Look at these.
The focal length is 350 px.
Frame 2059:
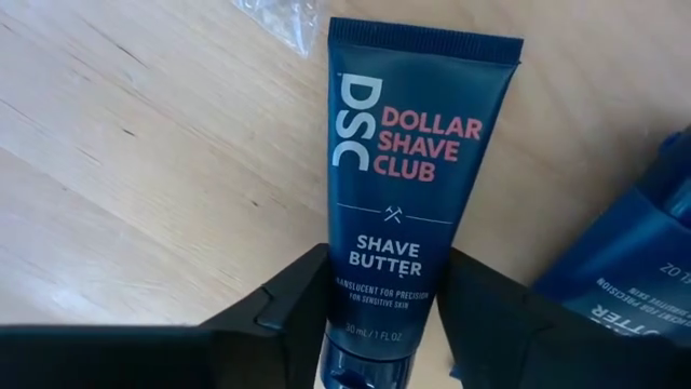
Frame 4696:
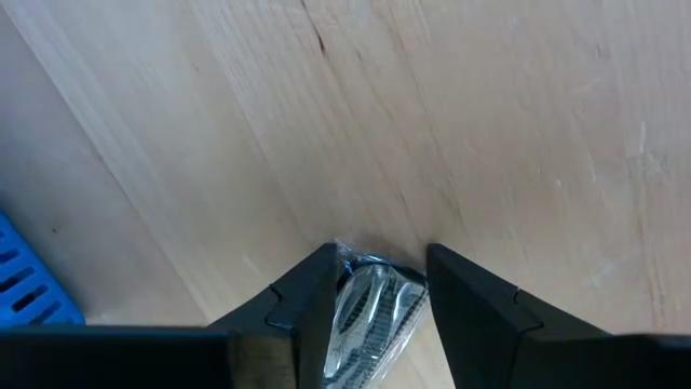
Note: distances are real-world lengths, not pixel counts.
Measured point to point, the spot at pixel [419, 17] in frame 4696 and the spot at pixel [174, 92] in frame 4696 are 63mm apart.
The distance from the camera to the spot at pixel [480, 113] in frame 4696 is 86mm.
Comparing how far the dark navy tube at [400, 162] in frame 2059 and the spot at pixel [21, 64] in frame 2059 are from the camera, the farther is the spot at pixel [21, 64] in frame 2059.
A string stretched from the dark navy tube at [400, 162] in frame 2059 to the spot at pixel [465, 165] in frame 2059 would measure 15mm.
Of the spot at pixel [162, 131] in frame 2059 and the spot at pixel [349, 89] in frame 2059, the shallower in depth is the spot at pixel [349, 89] in frame 2059.
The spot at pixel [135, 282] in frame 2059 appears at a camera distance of 137mm.
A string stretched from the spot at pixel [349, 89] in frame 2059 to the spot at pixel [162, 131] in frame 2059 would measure 67mm.
